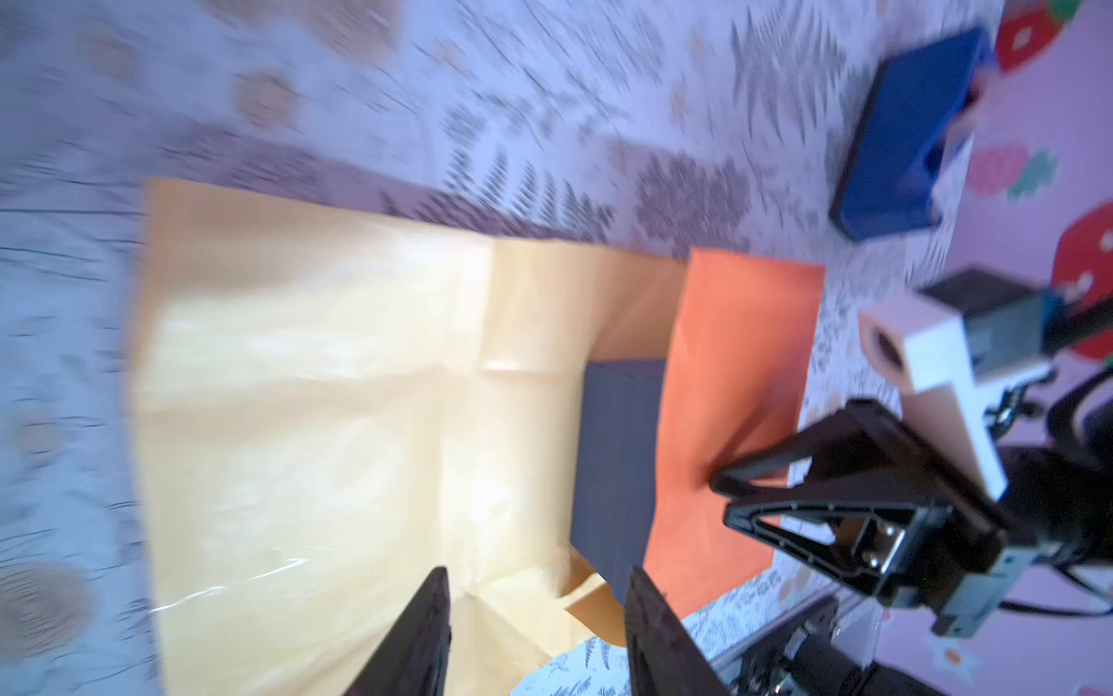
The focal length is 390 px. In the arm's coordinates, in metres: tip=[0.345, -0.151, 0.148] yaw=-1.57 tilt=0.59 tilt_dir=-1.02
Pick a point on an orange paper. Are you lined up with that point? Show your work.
Orange paper: at (744, 334)
Going straight down, the gripper lands at: (420, 423)
Offset right in the picture ≈ 0.158 m
Offset up in the picture ≈ 0.042 m
Picture right, in the arm's axes = (cos(yaw), sin(yaw)) = (cos(-1.57), sin(-1.57)) = (0.001, -1.000)
Picture up, in the arm's axes = (-sin(yaw), cos(yaw)) = (1.000, 0.001)
Move = offset right · picture right + offset up · picture up = 0.158 · (0.001, -1.000) + 0.042 · (1.000, 0.001) = (0.042, -0.158) m
Goal = tip + move = (0.345, -0.151) + (0.042, -0.158) = (0.387, -0.309) m
Length of the move = √(0.042² + (-0.158)²) = 0.163 m
Lined up (within 0.02 m)? 0.163 ≥ 0.02, so no
